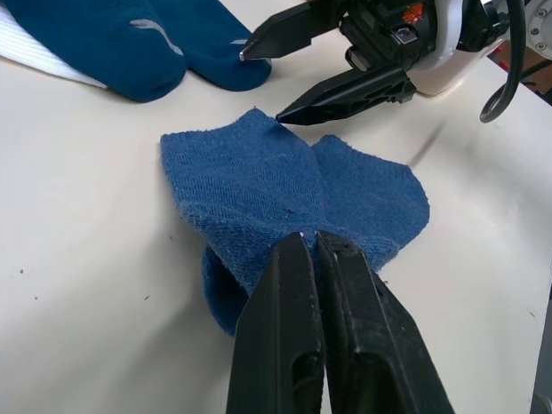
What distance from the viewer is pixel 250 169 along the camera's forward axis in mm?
177

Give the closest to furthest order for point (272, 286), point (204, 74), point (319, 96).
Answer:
point (272, 286) → point (319, 96) → point (204, 74)

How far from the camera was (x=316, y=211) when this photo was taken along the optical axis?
0.17 meters

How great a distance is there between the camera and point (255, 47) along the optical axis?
22.4 centimetres

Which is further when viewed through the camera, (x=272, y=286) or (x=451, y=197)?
(x=451, y=197)

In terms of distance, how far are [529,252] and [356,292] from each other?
26.8 centimetres

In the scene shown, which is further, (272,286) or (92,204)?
(92,204)

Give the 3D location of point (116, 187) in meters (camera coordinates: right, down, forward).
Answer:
(-0.073, -0.009, 0.161)

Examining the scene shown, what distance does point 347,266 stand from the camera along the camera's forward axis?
7.4 centimetres

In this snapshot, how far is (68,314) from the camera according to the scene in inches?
4.84

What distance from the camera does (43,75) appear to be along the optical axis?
182 millimetres

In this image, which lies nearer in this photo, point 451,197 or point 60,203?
point 60,203

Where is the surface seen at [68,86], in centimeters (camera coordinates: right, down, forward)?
(-10.9, -6.3, 18.5)

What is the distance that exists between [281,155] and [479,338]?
15.0 centimetres

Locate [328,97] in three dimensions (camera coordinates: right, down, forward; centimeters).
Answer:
(2.8, -5.9, 18.8)

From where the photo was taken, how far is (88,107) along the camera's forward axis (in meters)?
0.18

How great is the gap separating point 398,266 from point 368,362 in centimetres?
15.4

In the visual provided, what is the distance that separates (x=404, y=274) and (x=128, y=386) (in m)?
0.15

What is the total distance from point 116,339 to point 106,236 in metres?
0.04

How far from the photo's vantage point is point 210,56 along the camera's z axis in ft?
0.79

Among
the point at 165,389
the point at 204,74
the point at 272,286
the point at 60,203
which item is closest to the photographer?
the point at 272,286

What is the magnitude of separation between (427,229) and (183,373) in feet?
0.57

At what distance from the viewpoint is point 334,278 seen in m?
0.07
